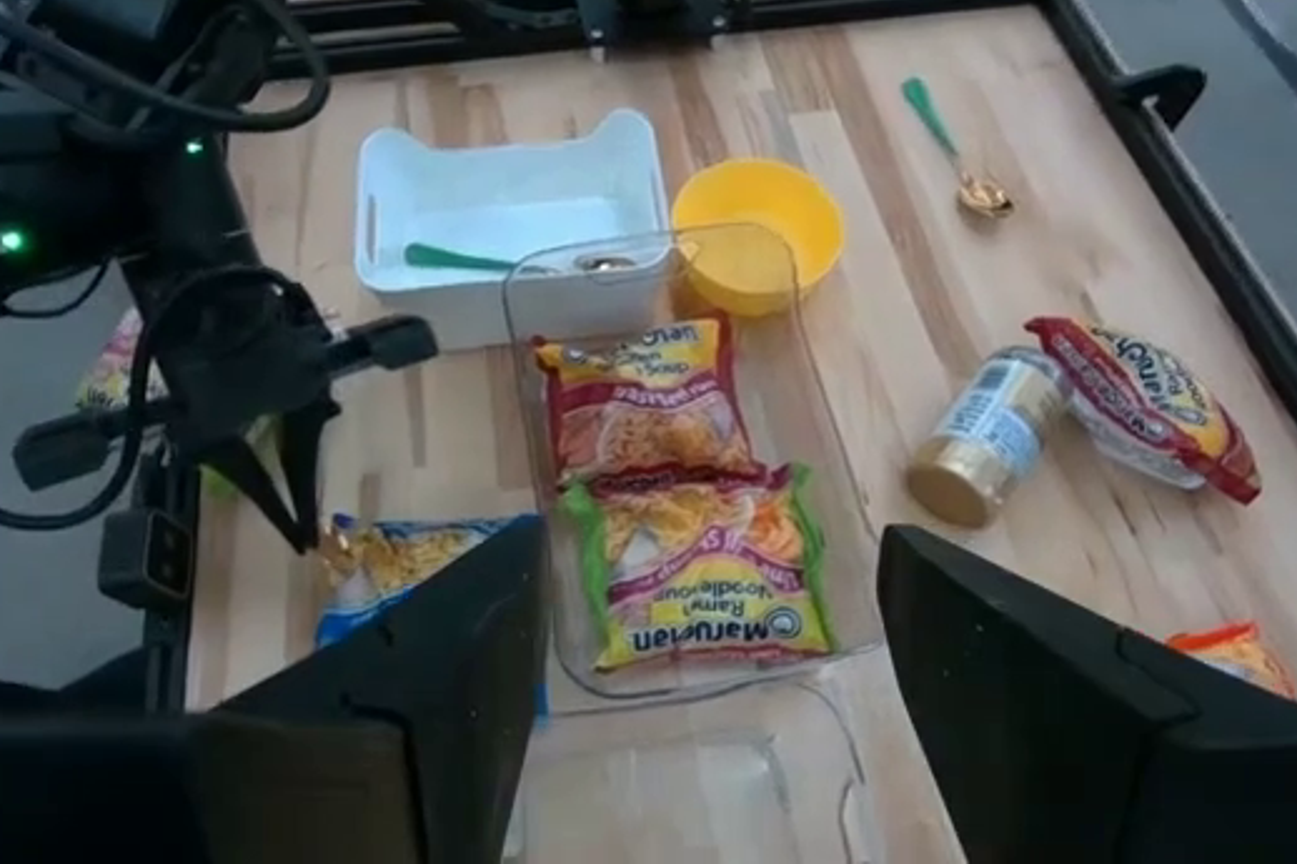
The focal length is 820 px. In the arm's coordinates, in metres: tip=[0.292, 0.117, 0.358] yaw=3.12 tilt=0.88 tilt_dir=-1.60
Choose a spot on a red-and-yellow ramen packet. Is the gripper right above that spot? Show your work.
Red-and-yellow ramen packet: pixel (647, 421)
Where the gripper would land: (660, 797)
Error right in the picture ≈ -0.008 m
Error up in the picture ≈ 0.193 m
Picture right, in the arm's axes = (cos(yaw), sin(yaw)) = (cos(3.12), sin(3.12)) = (-1.000, 0.022)
Picture up, in the arm's axes = (-sin(yaw), cos(yaw)) = (-0.022, -1.000)
Move = error right · picture right + error up · picture up = -0.008 · (-1.000, 0.022) + 0.193 · (-0.022, -1.000) = (0.004, -0.193) m
Target = tip + move = (0.292, 0.117) + (0.004, -0.193) = (0.296, -0.076) m
Distance to move = √(0.004² + (-0.193)²) = 0.193 m
Lined up (within 0.02 m)? 0.193 ≥ 0.02, so no
